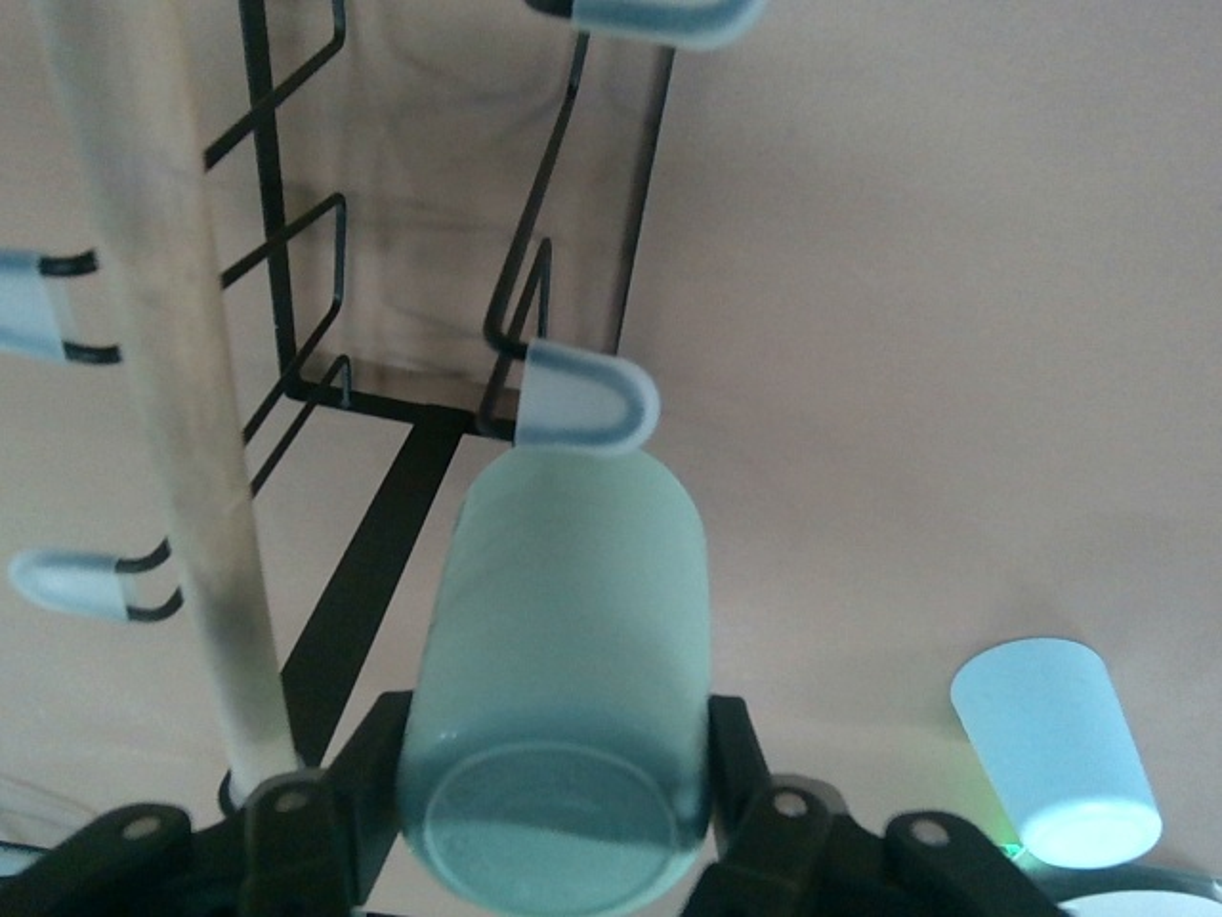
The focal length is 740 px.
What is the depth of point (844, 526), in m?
0.334
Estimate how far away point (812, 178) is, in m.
0.246
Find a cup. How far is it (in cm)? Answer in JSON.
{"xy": [554, 784], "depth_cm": 11.9}
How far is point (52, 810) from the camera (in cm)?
56.1
